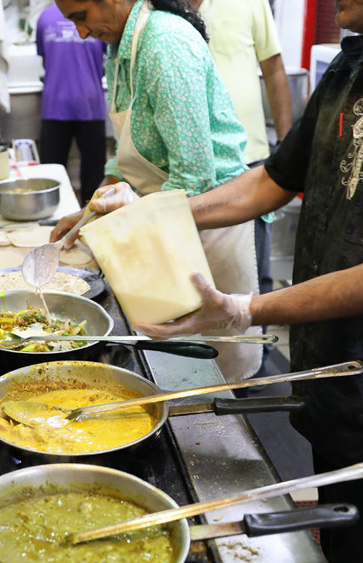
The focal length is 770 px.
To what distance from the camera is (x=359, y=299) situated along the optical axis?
4.86 feet

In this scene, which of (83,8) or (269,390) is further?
(269,390)

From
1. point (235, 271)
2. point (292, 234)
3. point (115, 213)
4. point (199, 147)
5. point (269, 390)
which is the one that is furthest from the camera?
point (292, 234)

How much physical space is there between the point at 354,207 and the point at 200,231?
906 mm

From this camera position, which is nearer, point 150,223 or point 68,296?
point 150,223

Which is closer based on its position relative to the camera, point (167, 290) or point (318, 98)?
point (167, 290)

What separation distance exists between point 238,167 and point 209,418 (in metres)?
1.44

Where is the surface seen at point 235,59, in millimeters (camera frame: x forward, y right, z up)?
(4011, 277, 1139)

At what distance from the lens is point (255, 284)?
3013mm

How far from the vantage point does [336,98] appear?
1.74 m

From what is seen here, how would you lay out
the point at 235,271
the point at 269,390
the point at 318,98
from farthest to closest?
the point at 269,390
the point at 235,271
the point at 318,98

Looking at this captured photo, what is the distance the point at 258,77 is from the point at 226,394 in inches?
106

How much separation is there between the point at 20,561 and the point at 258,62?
3.57m

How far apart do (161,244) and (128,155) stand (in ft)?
4.01

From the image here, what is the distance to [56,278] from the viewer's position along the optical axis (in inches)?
90.6

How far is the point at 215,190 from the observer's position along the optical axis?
207 centimetres

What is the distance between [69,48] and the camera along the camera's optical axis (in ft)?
21.2

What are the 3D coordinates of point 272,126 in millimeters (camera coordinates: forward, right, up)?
(5563, 655, 1106)

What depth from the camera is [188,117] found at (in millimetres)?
2377

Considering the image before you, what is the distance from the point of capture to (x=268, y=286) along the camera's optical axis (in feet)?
14.4

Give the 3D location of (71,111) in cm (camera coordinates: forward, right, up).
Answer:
(651, -91, 141)

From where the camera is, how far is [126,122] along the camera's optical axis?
2680 millimetres

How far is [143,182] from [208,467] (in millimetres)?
1497
